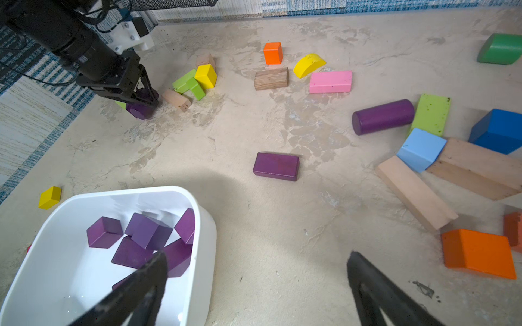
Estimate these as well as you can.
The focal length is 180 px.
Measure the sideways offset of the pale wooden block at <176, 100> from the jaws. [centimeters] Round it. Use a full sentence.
The left/right displacement of the pale wooden block at <176, 100> relative to the tool tip is 17cm left.

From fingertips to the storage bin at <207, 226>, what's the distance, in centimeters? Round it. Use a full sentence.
Measured from the fingertips, the storage bin at <207, 226> is 13cm away.

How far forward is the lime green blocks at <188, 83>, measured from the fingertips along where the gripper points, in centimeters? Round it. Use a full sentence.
Only counting the approach direction, the lime green blocks at <188, 83> is forward of the fingertip plane by 32cm.

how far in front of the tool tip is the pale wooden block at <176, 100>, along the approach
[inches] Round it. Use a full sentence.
The remaining forward travel before the fingers are even with the pale wooden block at <176, 100> is 13in.

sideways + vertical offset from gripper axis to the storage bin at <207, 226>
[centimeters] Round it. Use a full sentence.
The sideways and vertical offset from the gripper's axis to the storage bin at <207, 226> is 6cm left and 6cm down.

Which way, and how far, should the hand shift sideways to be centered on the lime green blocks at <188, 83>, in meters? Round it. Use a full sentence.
In the left-right direction, the lime green blocks at <188, 83> is displaced from the claw by 0.14m left.

